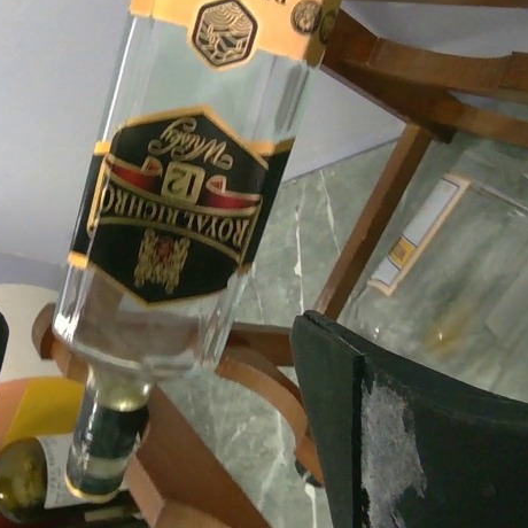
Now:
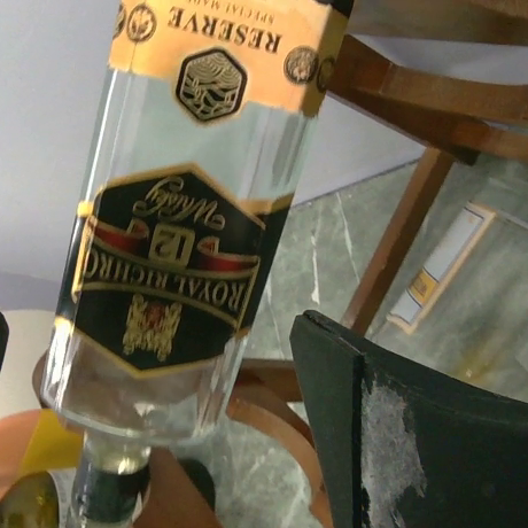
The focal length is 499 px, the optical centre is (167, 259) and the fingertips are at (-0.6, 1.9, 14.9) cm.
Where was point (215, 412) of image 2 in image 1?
[217, 344]
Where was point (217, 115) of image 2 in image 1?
[229, 60]
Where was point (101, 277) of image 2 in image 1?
[116, 212]
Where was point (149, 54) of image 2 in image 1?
[169, 1]
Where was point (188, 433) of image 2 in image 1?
[190, 365]
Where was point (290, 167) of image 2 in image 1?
[293, 113]
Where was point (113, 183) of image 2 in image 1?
[130, 122]
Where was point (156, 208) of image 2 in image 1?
[170, 147]
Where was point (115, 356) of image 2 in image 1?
[126, 289]
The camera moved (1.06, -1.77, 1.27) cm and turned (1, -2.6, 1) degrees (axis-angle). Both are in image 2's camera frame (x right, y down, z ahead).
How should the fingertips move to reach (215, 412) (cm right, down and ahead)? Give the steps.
Match in image 1: (217, 344)
Lens distortion: small
With the camera's turn undone = (217, 344) rotated by (-1, 2.6, -1) degrees = (242, 352)
Shift in y = 352 − 412 = -60 px
Pixels from centre = 352 − 259 = 93 px
Depth = (focal length × move down − pixels from centre × move ahead) ÷ shift = (499 × (-1.77) − 93 × 1.27) ÷ (-60) = (-883.23 − 118.11) ÷ (-60) = -1001.34 ÷ (-60) = 16.7 cm
Right of the camera = (x − centre x) × depth ÷ focal length = (215 − 167) × 16.7 ÷ 499 = 1.6 cm
Down from the camera = (y − centre y) × depth ÷ focal length = (412 − 259) × 16.7 ÷ 499 = 5.1 cm
From the fingertips = (right, down, depth) − fingertips = (1.6, 5.1, 16.7) − (-0.6, 1.9, 14.9) = (2.2, 3.2, 1.8) cm
Would the fingertips close on that exact spot? no
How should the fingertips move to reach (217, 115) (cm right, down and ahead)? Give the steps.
Match in image 1: (229, 60)
Lens distortion: small
With the camera's turn undone = (229, 60) rotated by (-1, 2.6, -1) degrees = (248, 68)
Shift in y = 68 − 115 = -47 px
Pixels from centre = 68 − 259 = -191 px
Depth = (focal length × move down − pixels from centre × move ahead) ÷ shift = (499 × (-1.77) − (-191) × 1.27) ÷ (-47) = (-883.23 − (-242.57)) ÷ (-47) = -640.66 ÷ (-47) = 13.6 cm
Right of the camera = (x − centre x) × depth ÷ focal length = (217 − 167) × 13.6 ÷ 499 = 1.4 cm
Down from the camera = (y − centre y) × depth ÷ focal length = (115 − 259) × 13.6 ÷ 499 = -3.9 cm
From the fingertips = (right, down, depth) − fingertips = (1.4, -3.9, 13.6) − (-0.6, 1.9, 14.9) = (2.0, -5.8, -1.3) cm
Would the fingertips close on that exact spot? no
